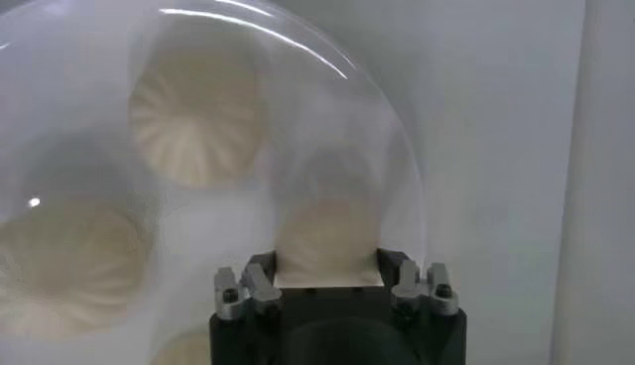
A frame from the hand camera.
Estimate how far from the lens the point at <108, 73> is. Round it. 8 inches
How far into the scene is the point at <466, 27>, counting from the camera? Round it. 10 inches
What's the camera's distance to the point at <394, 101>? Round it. 10 inches
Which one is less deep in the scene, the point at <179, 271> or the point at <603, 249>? the point at <179, 271>
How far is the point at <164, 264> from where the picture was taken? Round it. 9 inches
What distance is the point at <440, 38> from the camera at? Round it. 10 inches
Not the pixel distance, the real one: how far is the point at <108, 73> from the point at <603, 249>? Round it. 16 inches
